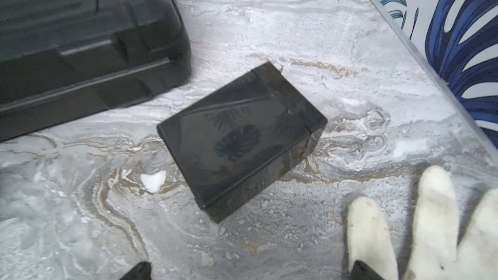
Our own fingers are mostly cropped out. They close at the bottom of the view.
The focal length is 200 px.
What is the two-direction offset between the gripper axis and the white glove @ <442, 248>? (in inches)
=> To line the gripper up with the white glove @ <442, 248> in its own frame, it should move 5.2 inches to the right and 1.1 inches down.
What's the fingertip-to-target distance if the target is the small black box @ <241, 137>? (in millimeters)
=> 80 millimeters away.
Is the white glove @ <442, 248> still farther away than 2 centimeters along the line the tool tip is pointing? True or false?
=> true
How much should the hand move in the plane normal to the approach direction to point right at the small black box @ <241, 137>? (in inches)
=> Move 0.4 inches to the left and 1.4 inches up.
